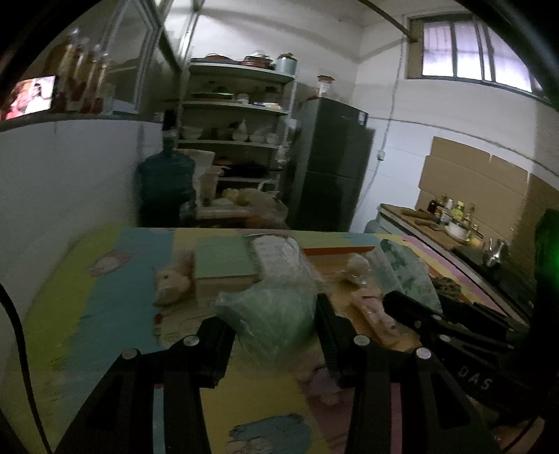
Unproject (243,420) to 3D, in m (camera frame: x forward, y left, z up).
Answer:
(0.140, 0.030, -0.156)

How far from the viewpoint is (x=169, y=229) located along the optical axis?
41.8cm

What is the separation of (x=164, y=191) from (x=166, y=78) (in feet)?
4.187

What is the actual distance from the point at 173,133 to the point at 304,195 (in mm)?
1418

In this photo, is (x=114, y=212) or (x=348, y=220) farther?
(x=348, y=220)

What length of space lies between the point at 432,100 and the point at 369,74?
98.5 cm

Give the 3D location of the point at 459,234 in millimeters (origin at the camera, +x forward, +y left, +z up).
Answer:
(918, -1063, 56)

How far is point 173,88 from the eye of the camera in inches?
56.36

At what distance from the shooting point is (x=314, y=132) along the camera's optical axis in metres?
1.710

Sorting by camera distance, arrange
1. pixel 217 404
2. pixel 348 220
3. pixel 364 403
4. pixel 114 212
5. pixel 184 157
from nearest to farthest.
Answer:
pixel 364 403 → pixel 217 404 → pixel 114 212 → pixel 184 157 → pixel 348 220

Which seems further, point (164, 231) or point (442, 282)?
point (164, 231)

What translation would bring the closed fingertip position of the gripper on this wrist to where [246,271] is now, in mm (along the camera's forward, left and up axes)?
(97, 34, 5)

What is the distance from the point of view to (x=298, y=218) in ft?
6.883

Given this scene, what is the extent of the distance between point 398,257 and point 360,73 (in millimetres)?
2896

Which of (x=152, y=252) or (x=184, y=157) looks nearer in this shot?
(x=152, y=252)

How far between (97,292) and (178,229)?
22.8 centimetres

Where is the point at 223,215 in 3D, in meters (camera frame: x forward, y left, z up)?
(0.999, 0.262, 0.133)

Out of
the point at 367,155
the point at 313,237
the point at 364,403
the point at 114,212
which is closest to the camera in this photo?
the point at 364,403

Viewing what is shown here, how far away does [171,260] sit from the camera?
0.329 meters

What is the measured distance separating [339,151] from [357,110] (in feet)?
1.507

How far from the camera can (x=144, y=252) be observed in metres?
0.333

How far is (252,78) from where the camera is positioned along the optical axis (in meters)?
1.682

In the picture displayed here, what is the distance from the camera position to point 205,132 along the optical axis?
173.9 centimetres

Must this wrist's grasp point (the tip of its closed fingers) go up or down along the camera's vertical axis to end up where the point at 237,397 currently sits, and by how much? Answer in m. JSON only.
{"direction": "down", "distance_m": 0.108}

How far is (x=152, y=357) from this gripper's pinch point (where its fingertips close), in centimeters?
8.2

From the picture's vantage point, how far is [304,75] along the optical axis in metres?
1.841

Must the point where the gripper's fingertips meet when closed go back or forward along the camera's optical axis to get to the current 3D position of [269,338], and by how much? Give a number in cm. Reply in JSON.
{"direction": "back", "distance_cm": 4.2}
